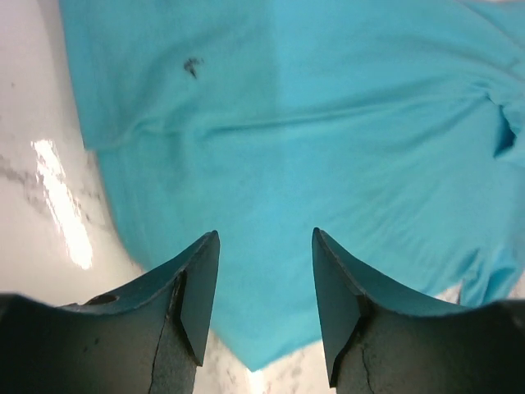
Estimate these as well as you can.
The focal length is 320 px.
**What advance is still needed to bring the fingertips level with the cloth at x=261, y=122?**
106 mm

